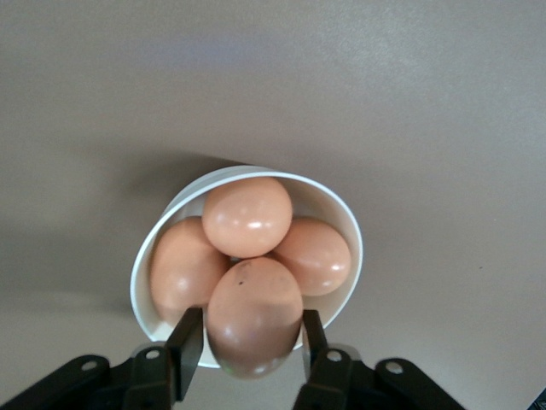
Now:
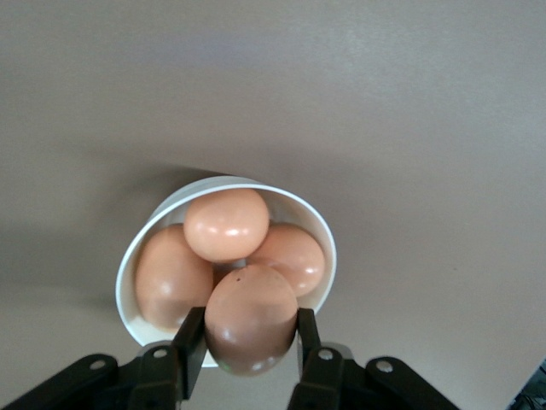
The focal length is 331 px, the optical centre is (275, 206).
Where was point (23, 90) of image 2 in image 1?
[33, 74]
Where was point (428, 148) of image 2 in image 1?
[456, 138]
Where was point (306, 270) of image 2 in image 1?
[332, 267]
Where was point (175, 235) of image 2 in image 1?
[193, 228]
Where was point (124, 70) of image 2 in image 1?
[139, 52]
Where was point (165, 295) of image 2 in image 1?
[182, 291]
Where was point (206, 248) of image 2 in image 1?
[225, 242]
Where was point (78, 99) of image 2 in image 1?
[91, 83]
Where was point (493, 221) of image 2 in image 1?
[522, 217]
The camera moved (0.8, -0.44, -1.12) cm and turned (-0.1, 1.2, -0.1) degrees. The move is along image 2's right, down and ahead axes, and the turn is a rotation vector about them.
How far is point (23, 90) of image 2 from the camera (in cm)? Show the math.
Same point in image 1: (33, 74)
Lens distortion: small
Without the rotation = (33, 74) rotated by (0.1, -1.2, 0.1) degrees = (22, 71)
Disparity in y = 71 - 90 = -19 px
Pixels from centre = 71 - 206 = -135 px
Depth = (focal length * move down - pixels from centre * move ahead) / disparity = (331 * (-0.44) - (-135) * (-1.12)) / (-19) = (-145.64 - 151.2) / (-19) = -296.84 / (-19) = 15.6 cm
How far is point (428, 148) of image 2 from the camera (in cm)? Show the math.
Same point in image 1: (456, 138)
Lens distortion: small
Without the rotation = (456, 138) rotated by (0.1, -1.2, 0.1) degrees = (447, 138)
Disparity in x = 447 - 428 = 19 px
Pixels from centre = 447 - 275 = 172 px
Depth = (focal length * move right - pixels from centre * move ahead) / disparity = (331 * 0.8 - 172 * (-1.12)) / 19 = (264.8 - (-192.64)) / 19 = 457.44 / 19 = 24.1 cm
